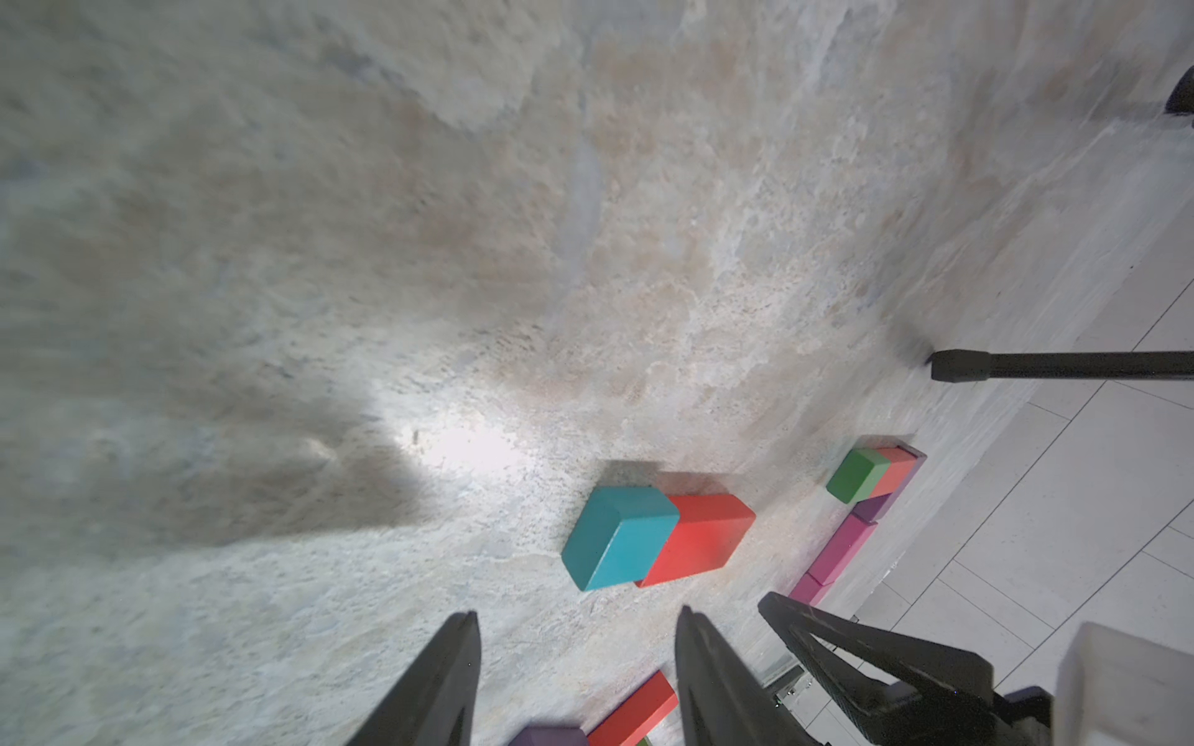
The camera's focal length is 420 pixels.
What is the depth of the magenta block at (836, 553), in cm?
33.6
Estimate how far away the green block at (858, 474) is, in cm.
24.5
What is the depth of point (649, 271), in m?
0.101
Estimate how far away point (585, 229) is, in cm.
8.7
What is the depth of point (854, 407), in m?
0.222
